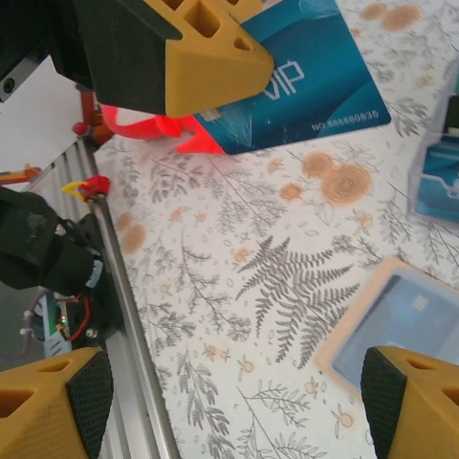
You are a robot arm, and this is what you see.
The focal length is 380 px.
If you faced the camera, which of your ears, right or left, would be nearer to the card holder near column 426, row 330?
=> left
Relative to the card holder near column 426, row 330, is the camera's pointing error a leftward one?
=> yes
